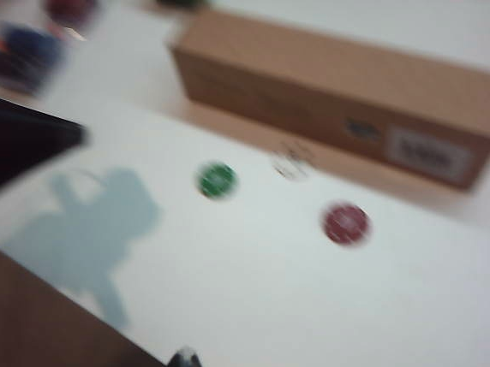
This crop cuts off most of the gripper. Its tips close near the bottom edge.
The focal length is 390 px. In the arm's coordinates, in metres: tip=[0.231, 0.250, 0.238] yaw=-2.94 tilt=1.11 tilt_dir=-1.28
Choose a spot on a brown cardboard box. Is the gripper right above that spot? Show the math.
Brown cardboard box: at (411, 113)
Spot straight below the gripper: below the picture
Gap right in the picture ~ 0.125 m
Gap up in the picture ~ 0.198 m
Picture right, in the arm's axes = (cos(yaw), sin(yaw)) = (cos(-2.94), sin(-2.94)) = (-0.980, -0.200)
Picture up, in the arm's axes = (-sin(yaw), cos(yaw)) = (0.200, -0.980)
Move = gap right * picture right + gap up * picture up = 0.125 * (-0.980, -0.200) + 0.198 * (0.200, -0.980) = (-0.083, -0.219) m
New position = tip + move = (0.231, 0.250) + (-0.083, -0.219) = (0.148, 0.031) m
Length of the move = sqrt((-0.083)**2 + (-0.219)**2) = 0.234 m
Lined up (within 0.02 m)? 0.234 >= 0.02, so no
